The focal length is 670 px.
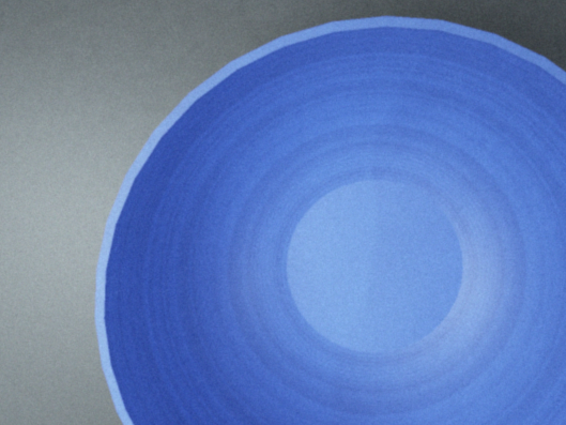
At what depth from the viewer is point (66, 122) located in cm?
30.3

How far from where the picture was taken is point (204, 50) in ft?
0.960

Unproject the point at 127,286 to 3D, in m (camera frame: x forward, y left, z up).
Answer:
(0.243, 0.056, -0.027)

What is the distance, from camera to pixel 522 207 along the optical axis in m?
0.270

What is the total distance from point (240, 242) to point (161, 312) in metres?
0.047

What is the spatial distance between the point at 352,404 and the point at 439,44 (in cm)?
16.1

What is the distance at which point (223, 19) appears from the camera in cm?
29.0

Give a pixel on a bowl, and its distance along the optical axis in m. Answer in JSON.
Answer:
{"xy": [391, 266], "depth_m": 0.294}

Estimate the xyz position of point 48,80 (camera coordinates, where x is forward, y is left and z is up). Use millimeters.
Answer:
(301, 104, 58)

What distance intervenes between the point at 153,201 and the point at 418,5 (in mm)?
139

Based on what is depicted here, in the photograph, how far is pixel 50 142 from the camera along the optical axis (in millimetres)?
305

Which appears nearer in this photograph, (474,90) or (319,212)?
(474,90)

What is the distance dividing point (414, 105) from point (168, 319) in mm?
129

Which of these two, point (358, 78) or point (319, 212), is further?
point (319, 212)

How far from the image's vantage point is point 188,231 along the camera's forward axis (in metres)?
0.269

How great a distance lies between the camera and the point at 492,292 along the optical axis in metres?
0.287

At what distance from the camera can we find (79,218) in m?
0.308
